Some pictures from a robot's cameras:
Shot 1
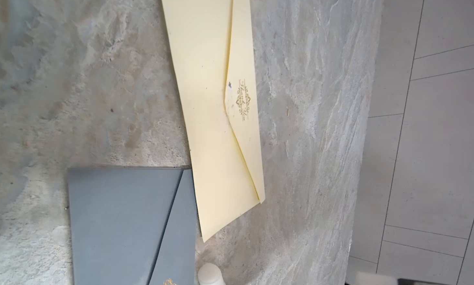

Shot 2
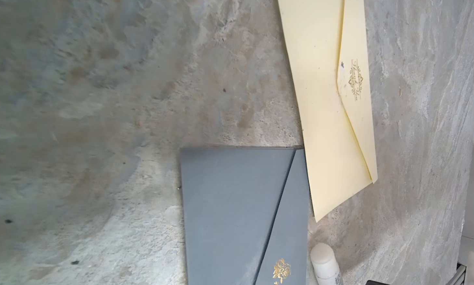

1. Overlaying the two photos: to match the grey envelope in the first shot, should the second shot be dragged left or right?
left
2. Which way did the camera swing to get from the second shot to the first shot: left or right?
right
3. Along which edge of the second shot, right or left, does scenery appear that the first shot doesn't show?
left
